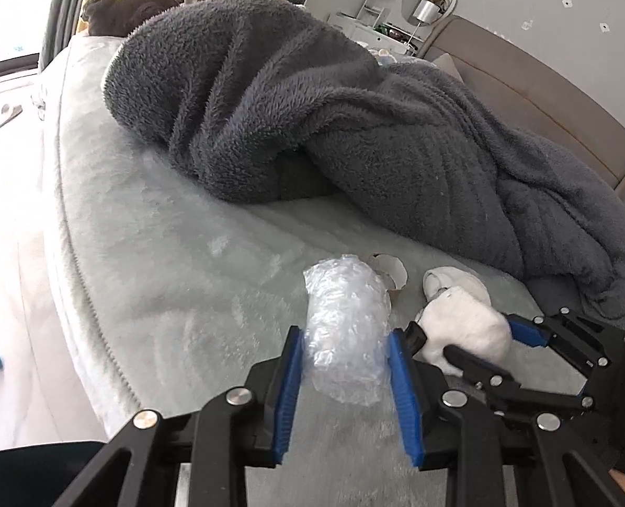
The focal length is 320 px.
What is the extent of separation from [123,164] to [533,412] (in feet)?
1.312

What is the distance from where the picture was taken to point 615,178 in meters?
1.141

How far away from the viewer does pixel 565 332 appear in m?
0.169

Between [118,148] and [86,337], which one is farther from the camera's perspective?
[118,148]

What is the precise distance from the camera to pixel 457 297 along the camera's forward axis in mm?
215

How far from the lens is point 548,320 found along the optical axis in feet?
0.606

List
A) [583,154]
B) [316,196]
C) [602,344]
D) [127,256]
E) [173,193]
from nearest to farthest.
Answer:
[602,344] → [127,256] → [173,193] → [316,196] → [583,154]

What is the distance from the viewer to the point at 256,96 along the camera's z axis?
0.237 m

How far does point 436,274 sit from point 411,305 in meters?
0.041

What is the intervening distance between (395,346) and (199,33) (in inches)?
11.70

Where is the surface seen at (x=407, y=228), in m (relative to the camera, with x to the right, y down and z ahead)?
(0.110, -0.030, 0.364)

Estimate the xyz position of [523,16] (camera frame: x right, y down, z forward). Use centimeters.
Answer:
(132.1, -157.6, 132.3)

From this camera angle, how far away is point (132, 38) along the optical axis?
8.78 inches

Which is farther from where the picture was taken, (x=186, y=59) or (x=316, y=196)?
(x=316, y=196)

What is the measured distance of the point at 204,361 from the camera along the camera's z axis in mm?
178

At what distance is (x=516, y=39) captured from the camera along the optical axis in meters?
1.430

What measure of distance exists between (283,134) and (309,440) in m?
0.220

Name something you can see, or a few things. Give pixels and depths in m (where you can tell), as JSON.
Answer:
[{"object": "dark bin", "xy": [44, 499]}, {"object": "headboard", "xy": [530, 82], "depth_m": 1.381}, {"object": "pale grey bed", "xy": [165, 265], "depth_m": 0.217}, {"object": "big dark grey blanket", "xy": [348, 118], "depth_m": 0.263}]
